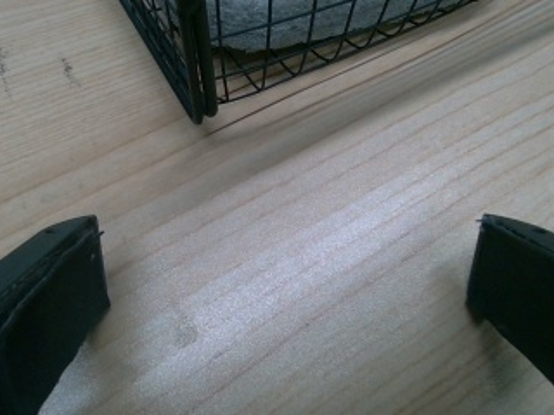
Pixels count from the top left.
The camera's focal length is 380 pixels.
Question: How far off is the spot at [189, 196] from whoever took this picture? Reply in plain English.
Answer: 110 mm.

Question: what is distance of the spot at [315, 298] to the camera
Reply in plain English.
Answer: Its depth is about 99 mm.

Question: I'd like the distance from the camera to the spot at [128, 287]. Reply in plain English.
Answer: Looks like 97 mm.

